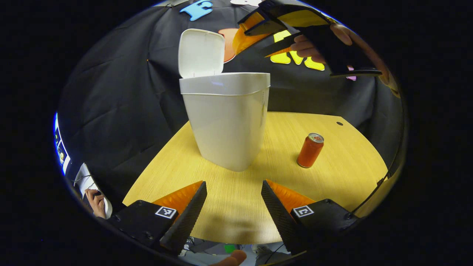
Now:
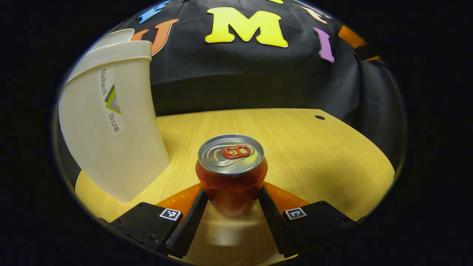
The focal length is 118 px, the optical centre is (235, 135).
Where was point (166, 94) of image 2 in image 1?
hidden
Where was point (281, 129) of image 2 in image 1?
[315, 129]
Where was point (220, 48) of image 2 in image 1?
[280, 67]
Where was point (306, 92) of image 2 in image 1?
[332, 104]
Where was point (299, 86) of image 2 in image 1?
[328, 99]
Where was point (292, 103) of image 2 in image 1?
[322, 111]
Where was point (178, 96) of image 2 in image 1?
hidden
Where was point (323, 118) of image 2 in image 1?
[342, 124]
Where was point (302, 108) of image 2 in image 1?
[328, 115]
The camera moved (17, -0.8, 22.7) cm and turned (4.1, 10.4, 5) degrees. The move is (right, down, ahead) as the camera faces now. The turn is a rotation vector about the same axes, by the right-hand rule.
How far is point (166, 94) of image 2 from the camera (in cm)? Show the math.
Match in image 1: hidden, so can't triangulate
Estimated depth: about 40.7 cm
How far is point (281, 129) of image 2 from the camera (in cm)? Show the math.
Match in image 1: (315, 129)
Lens distortion: too large to triangulate
Estimated depth: about 36.5 cm
